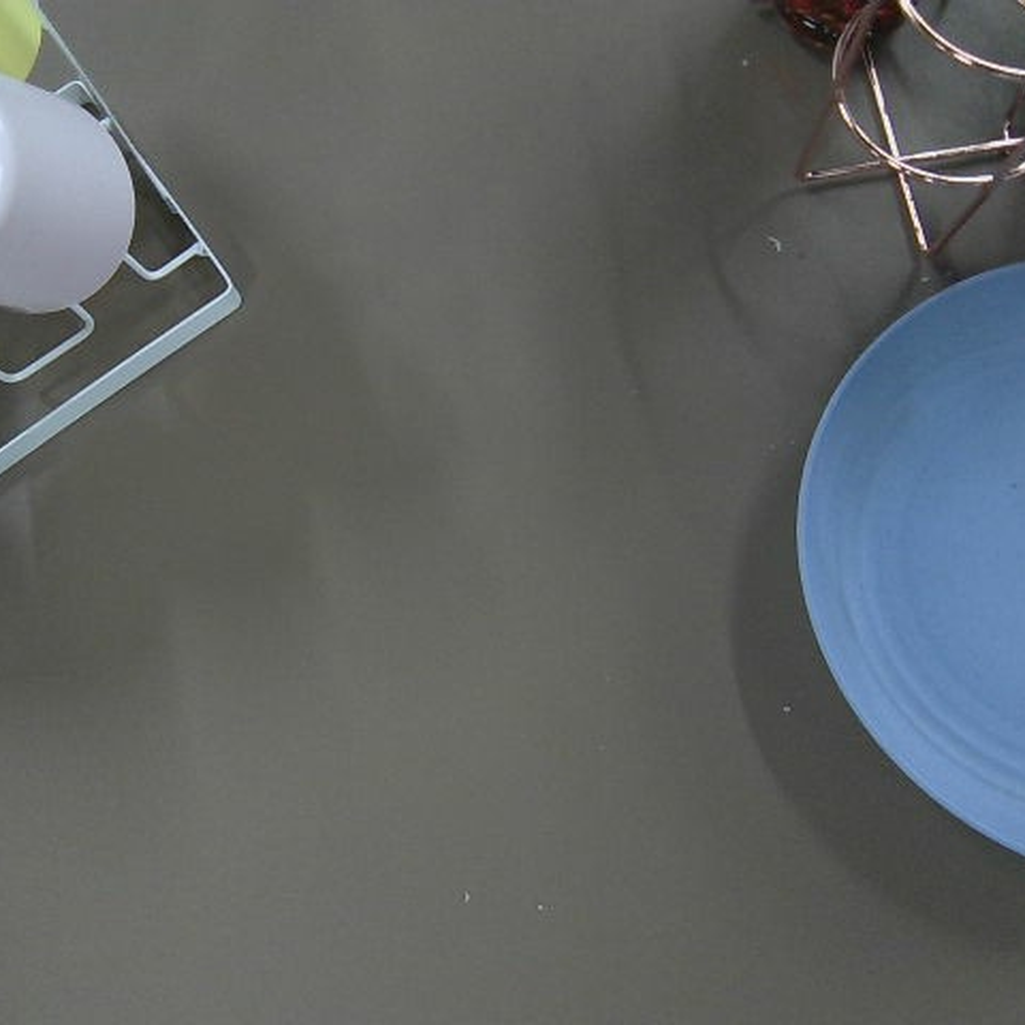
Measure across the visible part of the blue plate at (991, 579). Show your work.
Physical size ~ 19.5 cm
Opposite edges: (957, 282), (957, 816)
Apparent size = 816 - 282 = 534 px
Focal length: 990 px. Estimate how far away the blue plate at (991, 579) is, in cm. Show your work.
Distance from the camera = focal length * physical size / apparent size = 990 * 19.5 / 534 = 36.2 cm
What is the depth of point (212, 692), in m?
0.392
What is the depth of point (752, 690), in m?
0.374
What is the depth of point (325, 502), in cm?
40.5
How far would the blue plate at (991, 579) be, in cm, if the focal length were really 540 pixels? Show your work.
Distance from the camera = focal length * physical size / apparent size = 540 * 19.5 / 534 = 19.7 cm
